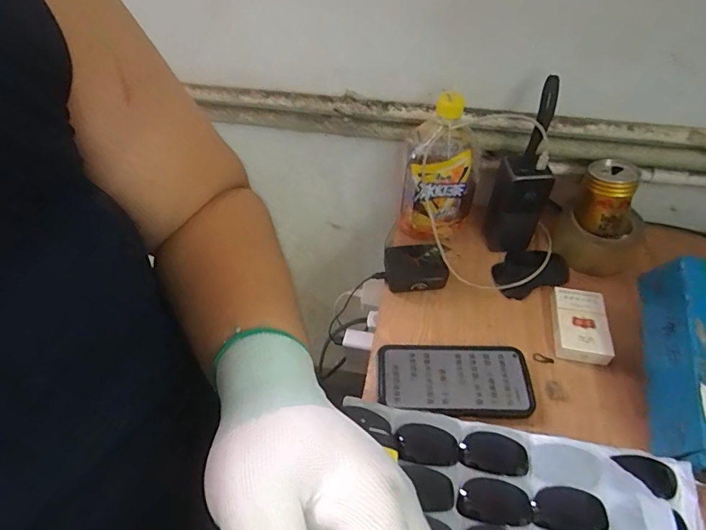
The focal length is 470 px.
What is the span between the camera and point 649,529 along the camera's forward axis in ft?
1.142

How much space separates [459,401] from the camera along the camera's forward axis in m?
0.493

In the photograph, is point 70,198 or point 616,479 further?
point 616,479

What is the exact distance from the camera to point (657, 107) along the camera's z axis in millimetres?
688

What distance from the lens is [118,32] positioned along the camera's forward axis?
0.830 ft

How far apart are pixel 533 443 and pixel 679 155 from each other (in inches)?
17.17

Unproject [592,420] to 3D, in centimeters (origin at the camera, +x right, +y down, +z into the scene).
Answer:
(24.9, 16.2, 48.4)

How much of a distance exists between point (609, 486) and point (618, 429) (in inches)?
4.97

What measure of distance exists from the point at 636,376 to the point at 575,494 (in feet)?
0.714

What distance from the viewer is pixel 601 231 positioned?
1.958ft

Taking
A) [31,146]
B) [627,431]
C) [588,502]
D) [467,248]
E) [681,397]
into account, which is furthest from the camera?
[467,248]

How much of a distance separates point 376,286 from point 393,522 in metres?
0.526

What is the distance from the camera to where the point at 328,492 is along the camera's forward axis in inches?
6.96

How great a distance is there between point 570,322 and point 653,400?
12.0 centimetres

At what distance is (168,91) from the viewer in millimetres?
280

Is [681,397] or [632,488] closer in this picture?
[632,488]

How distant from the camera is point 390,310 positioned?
586 mm

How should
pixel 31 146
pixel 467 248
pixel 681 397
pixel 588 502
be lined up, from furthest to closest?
pixel 467 248, pixel 681 397, pixel 588 502, pixel 31 146

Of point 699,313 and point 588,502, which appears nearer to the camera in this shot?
point 588,502

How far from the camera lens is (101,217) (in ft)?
0.866

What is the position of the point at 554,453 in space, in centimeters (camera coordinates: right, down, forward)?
(16.6, 15.5, 38.4)

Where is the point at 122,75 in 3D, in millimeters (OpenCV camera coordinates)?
(-123, -101, 248)

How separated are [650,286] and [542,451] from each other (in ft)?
0.690
